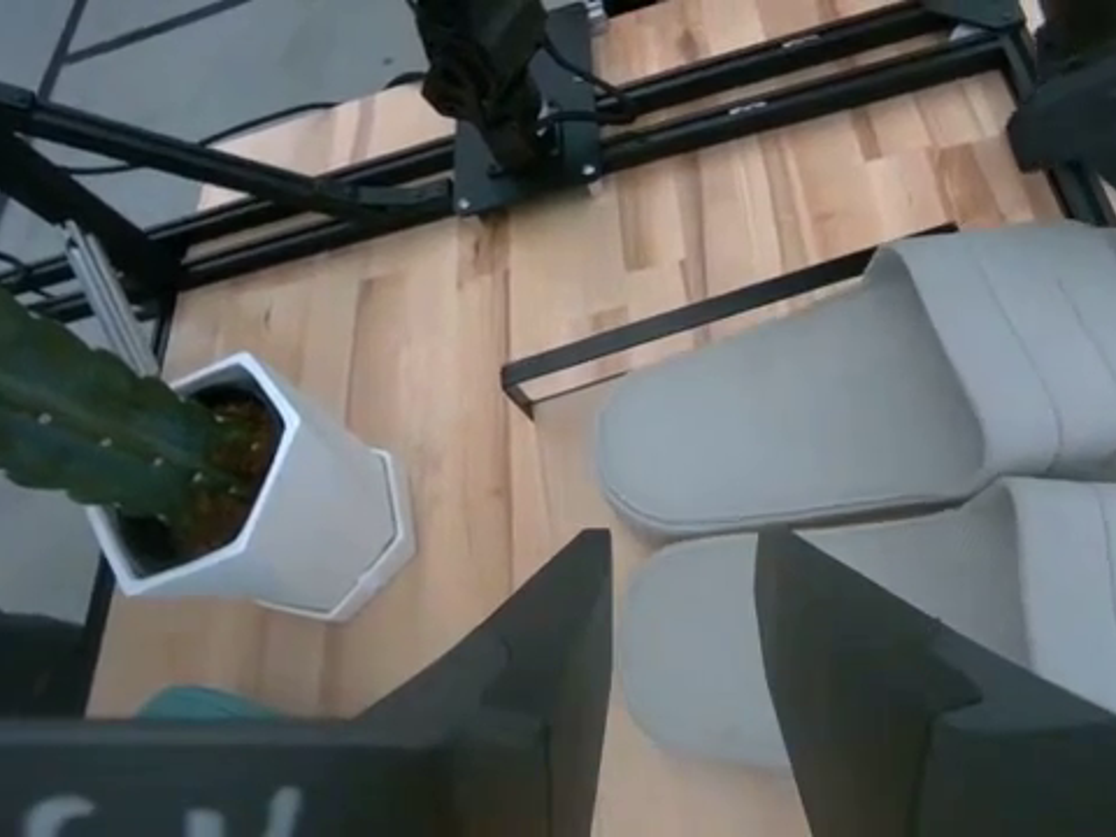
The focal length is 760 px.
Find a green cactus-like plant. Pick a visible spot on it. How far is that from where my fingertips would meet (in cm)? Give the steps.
Where the fingertips would meet: pixel (695, 555), depth ≈ 10.9 cm
Green cactus-like plant: pixel (10, 398), depth ≈ 30.0 cm
Ahead = object depth − fingertip depth = 30.0 − 10.9 = 19.1 cm
Right of the fingertips ≈ -25.7 cm
Down from the fingertips ≈ -3.0 cm
Distance = √(ahead² + right² + down²) = √(19.1² + (-25.7)² + (-3.0)²) = 32.2 cm
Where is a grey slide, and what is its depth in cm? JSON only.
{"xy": [1033, 349], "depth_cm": 24.8}
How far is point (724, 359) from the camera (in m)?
0.308
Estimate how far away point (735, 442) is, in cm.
29.4
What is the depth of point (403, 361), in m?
0.599
